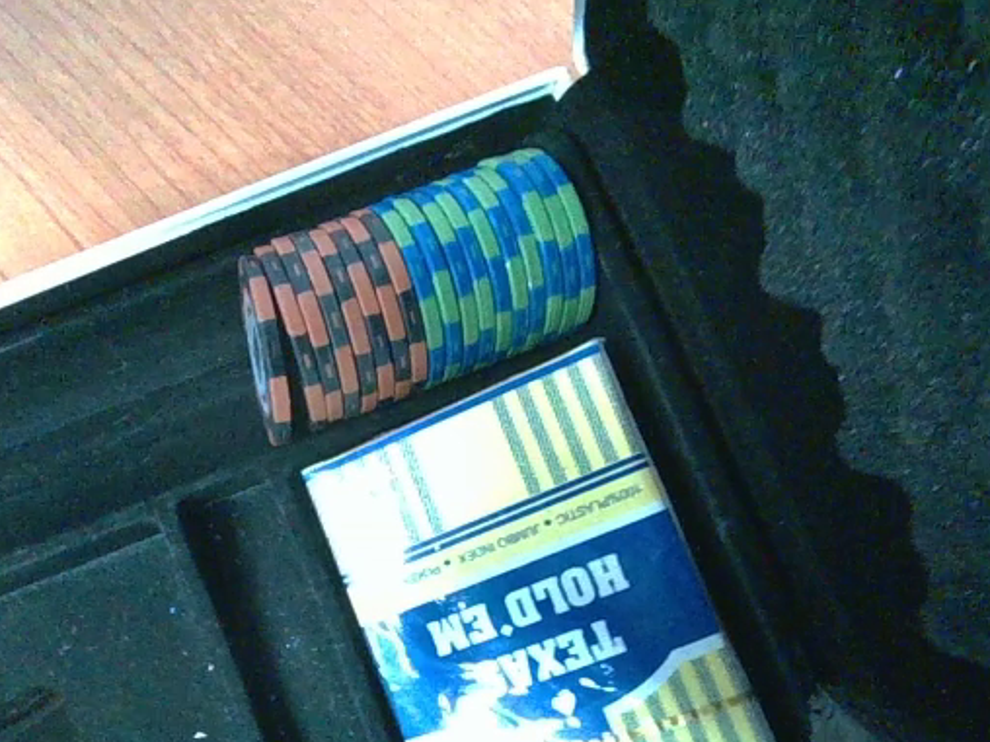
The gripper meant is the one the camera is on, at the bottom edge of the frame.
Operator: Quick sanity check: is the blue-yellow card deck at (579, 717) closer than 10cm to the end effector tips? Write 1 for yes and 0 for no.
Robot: 1
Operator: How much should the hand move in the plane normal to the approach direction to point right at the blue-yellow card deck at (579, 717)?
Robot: 2.5cm to the right and 3.1cm down
